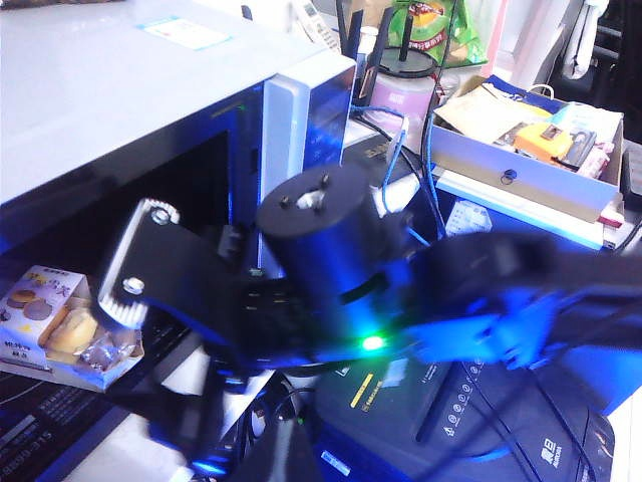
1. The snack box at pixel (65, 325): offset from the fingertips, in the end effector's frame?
0.190 m to the left / 0.142 m down / 0.203 m forward
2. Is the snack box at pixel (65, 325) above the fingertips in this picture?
yes
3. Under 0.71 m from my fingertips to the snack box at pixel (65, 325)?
yes
